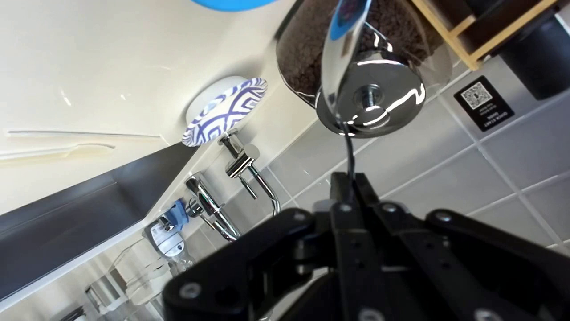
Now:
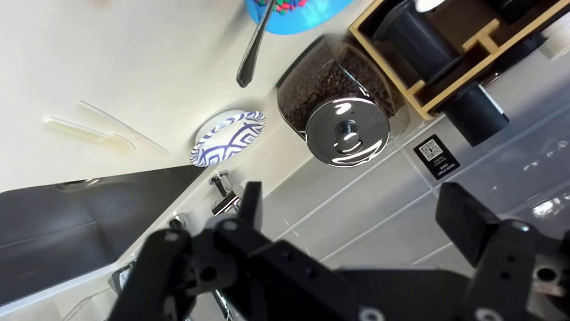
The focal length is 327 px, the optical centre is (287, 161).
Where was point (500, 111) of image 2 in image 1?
out of view
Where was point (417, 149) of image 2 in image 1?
[458, 95]
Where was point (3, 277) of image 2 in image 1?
[42, 246]
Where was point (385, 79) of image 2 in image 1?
[419, 18]
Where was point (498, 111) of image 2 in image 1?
out of view
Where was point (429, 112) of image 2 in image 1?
[478, 60]
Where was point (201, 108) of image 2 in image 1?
[182, 89]
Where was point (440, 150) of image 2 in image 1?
[488, 96]
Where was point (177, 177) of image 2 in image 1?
hidden
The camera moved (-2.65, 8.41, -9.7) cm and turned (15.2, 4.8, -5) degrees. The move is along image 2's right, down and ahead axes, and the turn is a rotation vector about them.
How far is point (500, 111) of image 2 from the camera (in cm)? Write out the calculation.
Same point in image 1: out of view, so can't triangulate
Depth ≈ 49.7 cm
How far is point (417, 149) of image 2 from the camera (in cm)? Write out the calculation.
Same point in image 1: (458, 95)
Lens distortion: small
Without the rotation = (458, 95) rotated by (-15.2, -4.8, 5) degrees = (424, 197)
Parallax in y = 197 − 149 = 48 px
Pixels from centre = 197 − 161 = 36 px
Depth = (focal length × move down − pixels from centre × move ahead) ÷ parallax = (327 × 8.41 − 36 × (-9.7)) ÷ 48 = (2750.07 − (-349.2)) ÷ 48 = 3099.27 ÷ 48 = 64.6 cm
